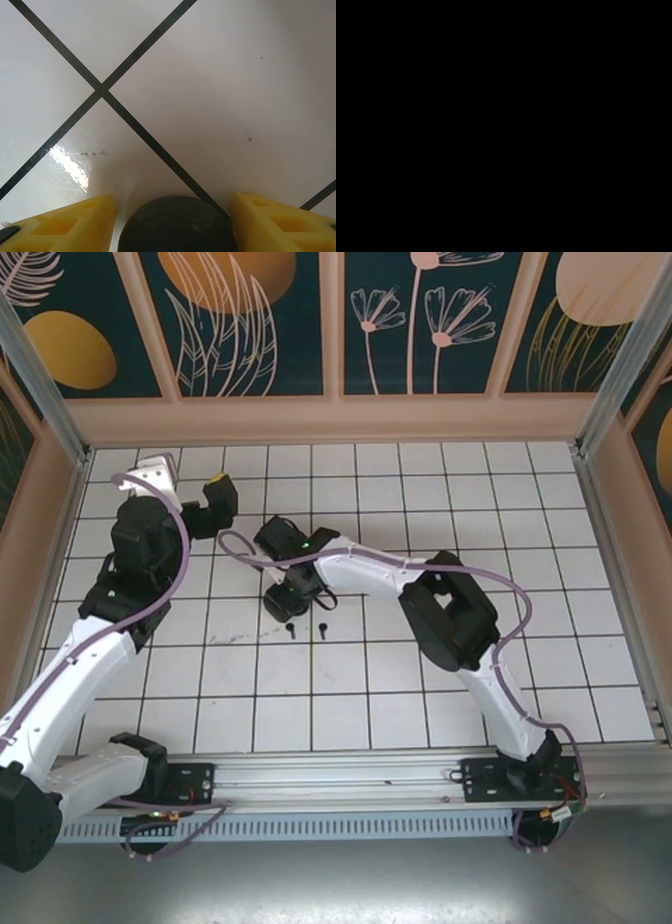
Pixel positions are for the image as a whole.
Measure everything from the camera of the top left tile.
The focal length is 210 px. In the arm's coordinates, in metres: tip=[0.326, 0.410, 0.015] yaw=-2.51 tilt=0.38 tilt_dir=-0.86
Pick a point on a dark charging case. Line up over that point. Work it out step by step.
Dark charging case: pixel (176, 226)
Going straight down, the gripper lands at: (172, 204)
Gap right in the image ≈ 0.002 m
Gap up in the image ≈ 0.003 m
Image right, in the arm's axes = (cos(yaw), sin(yaw)) = (cos(-2.51), sin(-2.51)) = (-0.807, -0.590)
Image up, in the arm's axes = (-sin(yaw), cos(yaw)) = (0.590, -0.807)
Move = gap right × image right + gap up × image up = 0.002 × (-0.807, -0.590) + 0.003 × (0.590, -0.807) = (0.000, -0.004) m
Target = tip + move = (0.326, 0.410) + (0.000, -0.004) = (0.326, 0.406) m
Distance to move = √(0.000² + (-0.004)²) = 0.004 m
Already lined up (within 0.02 m)? 0.004 < 0.02, so yes
